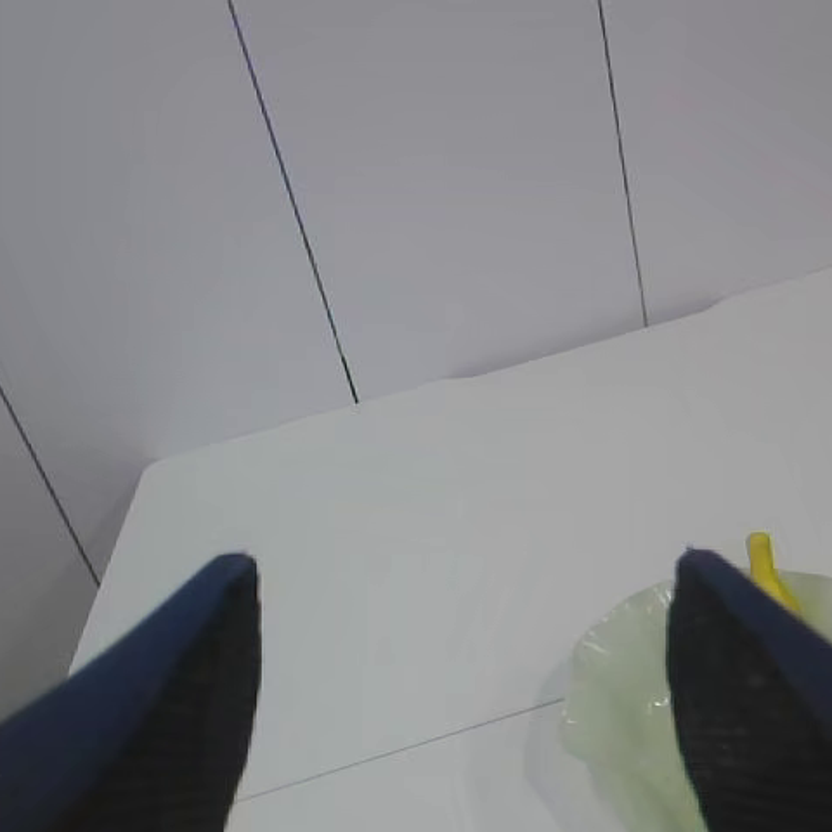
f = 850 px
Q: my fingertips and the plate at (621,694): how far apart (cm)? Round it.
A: about 44 cm
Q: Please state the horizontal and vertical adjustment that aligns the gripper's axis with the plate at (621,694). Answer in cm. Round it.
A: 10 cm to the right and 29 cm down
